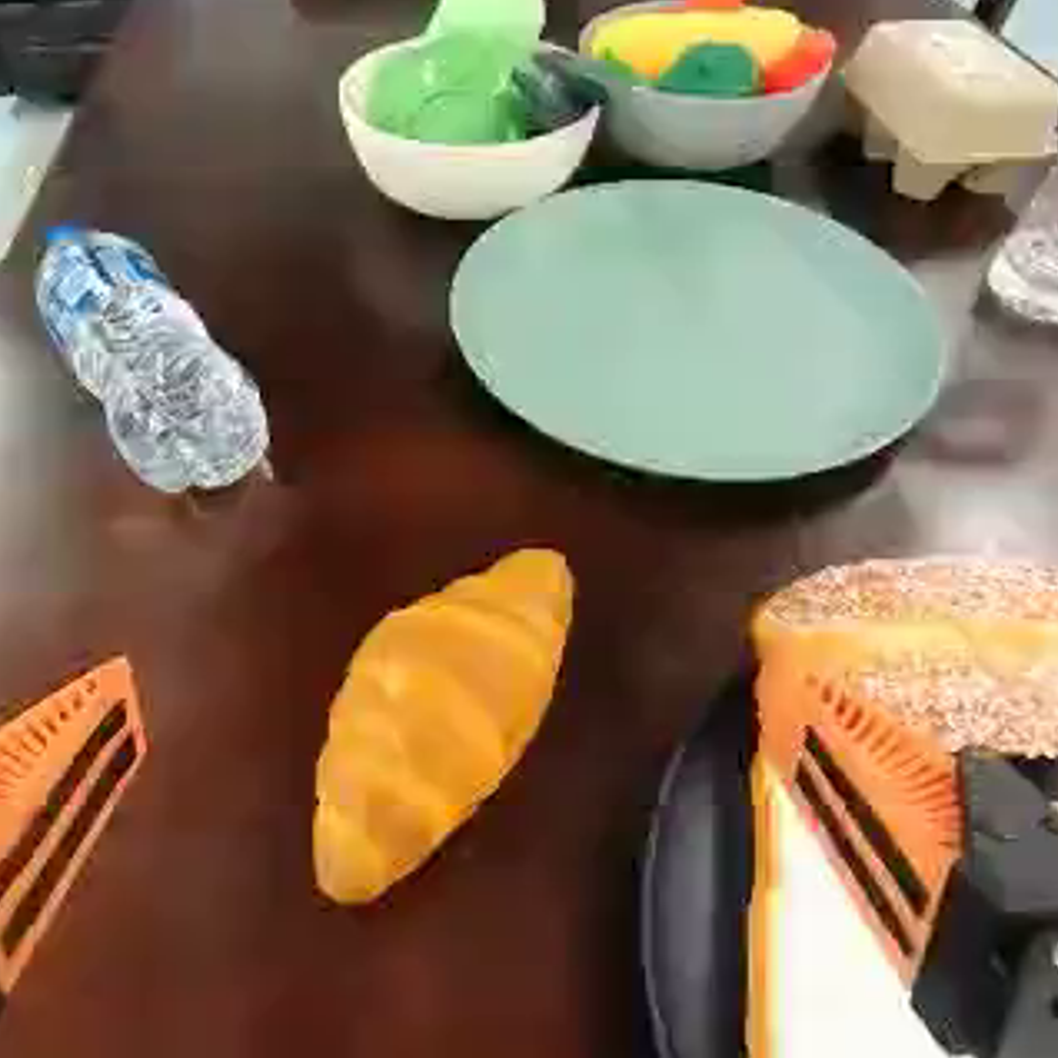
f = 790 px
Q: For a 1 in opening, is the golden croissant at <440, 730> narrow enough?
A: No
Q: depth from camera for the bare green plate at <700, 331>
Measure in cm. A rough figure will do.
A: 42 cm
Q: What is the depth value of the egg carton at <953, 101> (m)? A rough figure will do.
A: 0.48 m
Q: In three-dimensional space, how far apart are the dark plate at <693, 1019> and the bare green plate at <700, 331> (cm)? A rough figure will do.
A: 32 cm
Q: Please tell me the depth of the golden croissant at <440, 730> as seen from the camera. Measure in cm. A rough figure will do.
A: 24 cm
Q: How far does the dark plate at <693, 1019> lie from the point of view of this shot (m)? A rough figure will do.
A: 0.22 m
